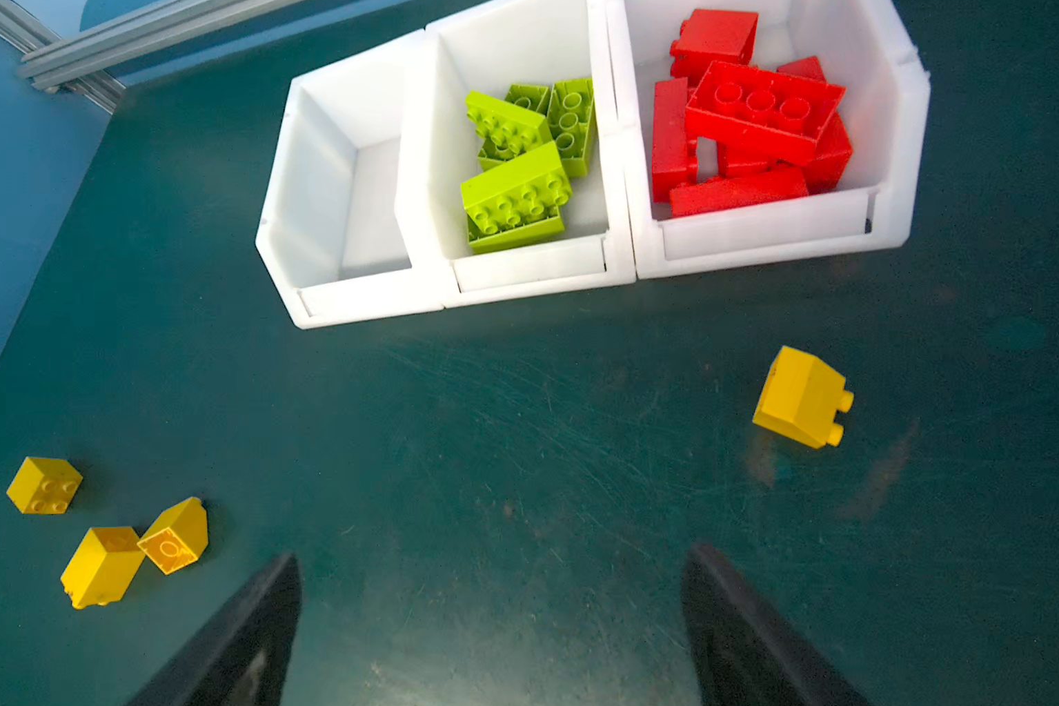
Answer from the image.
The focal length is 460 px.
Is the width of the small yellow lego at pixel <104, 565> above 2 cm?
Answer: yes
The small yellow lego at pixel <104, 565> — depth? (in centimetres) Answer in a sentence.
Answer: It's 34.3 cm away.
